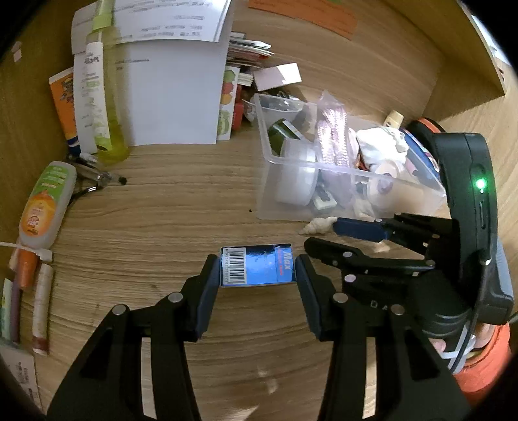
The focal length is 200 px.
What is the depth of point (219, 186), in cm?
21.1
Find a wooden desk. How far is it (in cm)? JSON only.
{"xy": [181, 207], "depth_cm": 18.3}
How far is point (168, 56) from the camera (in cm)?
15.9
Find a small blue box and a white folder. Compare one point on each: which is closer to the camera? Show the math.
Small blue box: at (257, 266), depth ≈ 11.9 cm
White folder: at (175, 97), depth ≈ 20.2 cm
Depths: 11.9 < 20.2
Closer to the camera: small blue box
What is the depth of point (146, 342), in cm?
9.9
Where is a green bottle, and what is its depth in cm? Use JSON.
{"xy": [108, 97], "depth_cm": 14.7}
